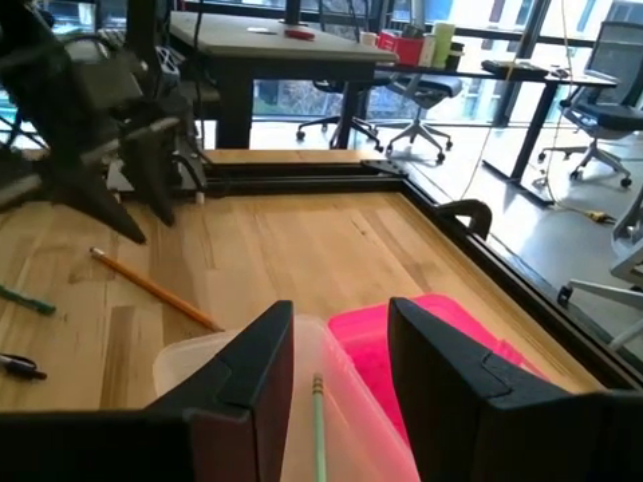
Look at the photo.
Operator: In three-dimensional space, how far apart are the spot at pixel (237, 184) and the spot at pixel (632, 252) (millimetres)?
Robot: Taking depth into account, the spot at pixel (237, 184) and the spot at pixel (632, 252) are 1415 millimetres apart.
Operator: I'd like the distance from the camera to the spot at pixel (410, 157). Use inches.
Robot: Looking through the camera, the spot at pixel (410, 157) is about 139.0 inches away.
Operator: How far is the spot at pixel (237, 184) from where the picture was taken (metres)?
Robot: The spot at pixel (237, 184) is at a depth of 0.604 metres.
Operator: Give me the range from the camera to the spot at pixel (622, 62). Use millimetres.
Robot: The distance between the lens and the spot at pixel (622, 62) is 3701 millimetres.
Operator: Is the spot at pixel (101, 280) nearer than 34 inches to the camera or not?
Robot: yes
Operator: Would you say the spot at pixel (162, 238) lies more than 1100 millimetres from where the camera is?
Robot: no
